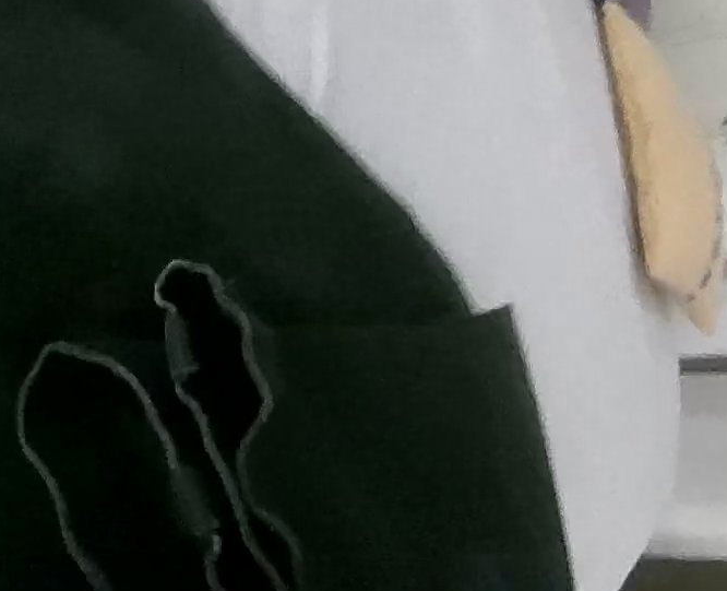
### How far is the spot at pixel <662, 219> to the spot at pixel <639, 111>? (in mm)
167

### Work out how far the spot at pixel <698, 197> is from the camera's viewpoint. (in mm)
974

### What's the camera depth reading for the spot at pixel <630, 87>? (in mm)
943

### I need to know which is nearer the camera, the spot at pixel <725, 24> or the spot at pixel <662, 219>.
spot at pixel <662, 219>

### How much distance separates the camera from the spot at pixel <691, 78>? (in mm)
2512

